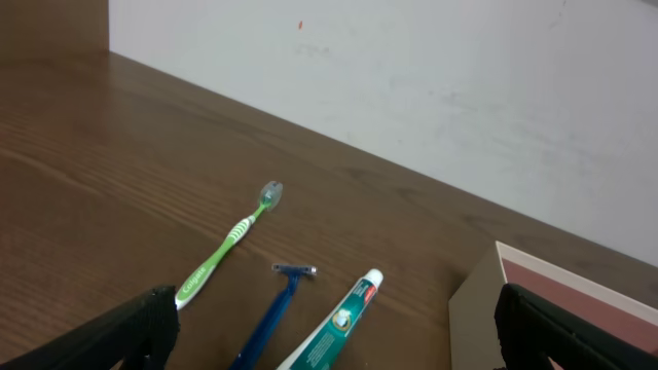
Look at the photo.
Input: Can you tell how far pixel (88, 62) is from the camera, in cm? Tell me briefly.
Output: Roughly 58.0 cm from the viewpoint.
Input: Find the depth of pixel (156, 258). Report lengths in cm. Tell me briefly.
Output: 29.1 cm, roughly.
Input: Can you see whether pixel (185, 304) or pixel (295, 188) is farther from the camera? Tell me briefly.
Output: Probably pixel (295, 188).
